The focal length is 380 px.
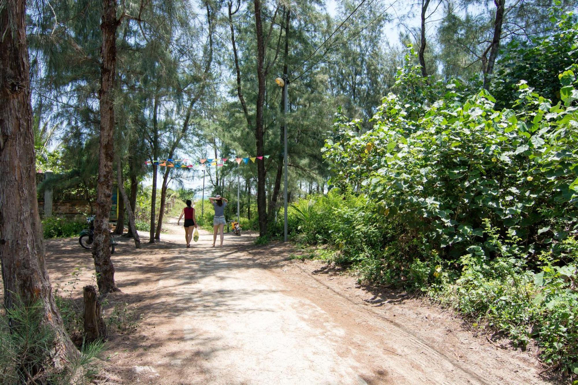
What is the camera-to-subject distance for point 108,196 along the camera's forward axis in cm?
557

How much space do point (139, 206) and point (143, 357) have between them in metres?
23.8

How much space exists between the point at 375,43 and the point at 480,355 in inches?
951

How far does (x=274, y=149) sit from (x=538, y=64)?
9.44 metres

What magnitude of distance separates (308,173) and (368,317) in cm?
1121

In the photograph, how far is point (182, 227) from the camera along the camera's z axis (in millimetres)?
34344

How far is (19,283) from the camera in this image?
2832 millimetres

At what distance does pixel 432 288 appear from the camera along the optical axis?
5.11m

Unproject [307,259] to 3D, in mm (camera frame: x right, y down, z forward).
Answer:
(461, 1658, 9352)

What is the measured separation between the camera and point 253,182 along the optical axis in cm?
3170

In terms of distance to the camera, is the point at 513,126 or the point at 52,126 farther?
the point at 52,126

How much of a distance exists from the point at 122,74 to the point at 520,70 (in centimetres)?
809

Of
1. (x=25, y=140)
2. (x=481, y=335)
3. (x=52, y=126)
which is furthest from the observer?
(x=52, y=126)

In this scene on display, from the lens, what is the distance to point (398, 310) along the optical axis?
199 inches

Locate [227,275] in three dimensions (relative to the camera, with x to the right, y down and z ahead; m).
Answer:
(-1.21, 1.64, 7.50)

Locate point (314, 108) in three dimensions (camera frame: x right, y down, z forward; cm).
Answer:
(95, -314, 1409)

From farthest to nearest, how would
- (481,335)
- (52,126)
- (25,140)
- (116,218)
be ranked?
1. (116,218)
2. (52,126)
3. (481,335)
4. (25,140)

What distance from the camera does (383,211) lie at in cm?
607

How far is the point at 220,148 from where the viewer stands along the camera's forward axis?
2183 centimetres

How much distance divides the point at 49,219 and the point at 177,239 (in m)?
5.39

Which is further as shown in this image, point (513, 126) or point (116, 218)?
point (116, 218)

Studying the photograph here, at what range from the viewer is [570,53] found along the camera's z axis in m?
6.57

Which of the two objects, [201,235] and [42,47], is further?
[201,235]
